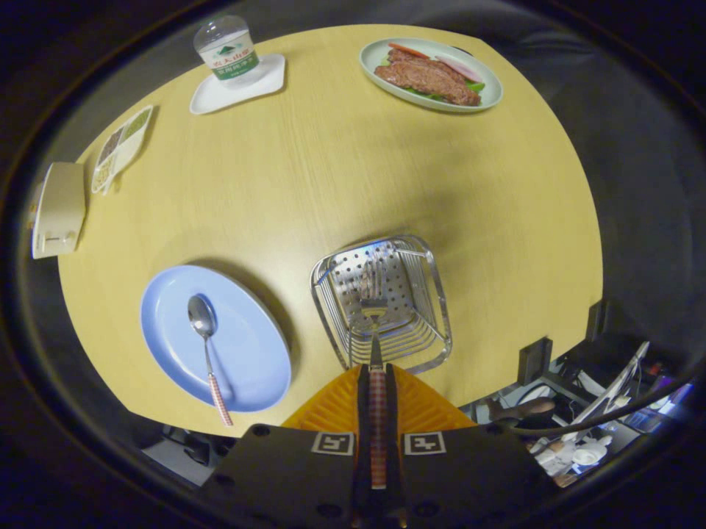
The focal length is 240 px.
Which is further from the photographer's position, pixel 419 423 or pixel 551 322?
pixel 551 322

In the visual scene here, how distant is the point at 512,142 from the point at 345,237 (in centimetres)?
27.2

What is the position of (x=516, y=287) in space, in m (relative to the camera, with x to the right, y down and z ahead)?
(0.202, 0.032, 0.249)

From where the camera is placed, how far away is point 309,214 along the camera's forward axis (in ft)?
0.774

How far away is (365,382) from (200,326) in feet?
0.706

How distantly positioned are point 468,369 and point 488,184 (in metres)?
0.270

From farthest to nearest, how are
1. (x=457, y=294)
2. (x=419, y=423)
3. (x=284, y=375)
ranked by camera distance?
(x=457, y=294), (x=284, y=375), (x=419, y=423)

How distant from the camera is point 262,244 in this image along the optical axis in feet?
0.775

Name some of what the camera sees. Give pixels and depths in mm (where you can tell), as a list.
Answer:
- beige box [59,209]
- divided snack tray [121,145]
- pale wooden tabletop [347,169]: 233 mm
- blue plate [251,360]: 240 mm
- water bottle [225,48]
- white tray [270,79]

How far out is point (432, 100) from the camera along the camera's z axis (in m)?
0.201

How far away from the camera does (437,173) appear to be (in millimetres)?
236

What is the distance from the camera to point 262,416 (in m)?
0.254

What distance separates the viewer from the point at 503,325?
0.252 m

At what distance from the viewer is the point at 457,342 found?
0.825 ft

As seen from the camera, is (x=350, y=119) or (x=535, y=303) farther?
(x=535, y=303)

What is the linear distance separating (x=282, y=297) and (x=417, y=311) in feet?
0.461

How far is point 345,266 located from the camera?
231mm

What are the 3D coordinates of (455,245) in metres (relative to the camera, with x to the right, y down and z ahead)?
(0.110, -0.024, 0.242)
